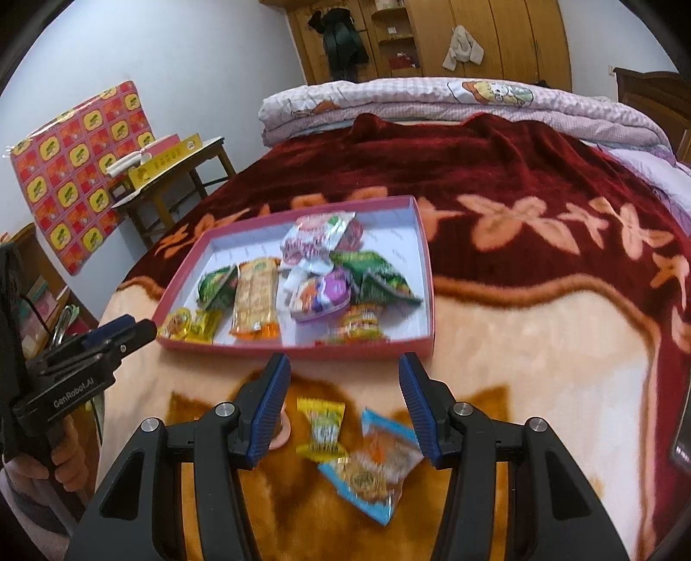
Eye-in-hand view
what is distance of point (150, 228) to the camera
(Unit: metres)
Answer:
approx. 1.15 metres
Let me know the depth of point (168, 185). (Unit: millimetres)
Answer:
approx. 959 millimetres
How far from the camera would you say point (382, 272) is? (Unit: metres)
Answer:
approx. 0.20 metres
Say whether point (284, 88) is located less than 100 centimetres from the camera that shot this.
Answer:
no
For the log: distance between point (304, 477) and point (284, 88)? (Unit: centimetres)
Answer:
approx. 322 centimetres
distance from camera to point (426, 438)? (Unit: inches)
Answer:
approx. 3 inches
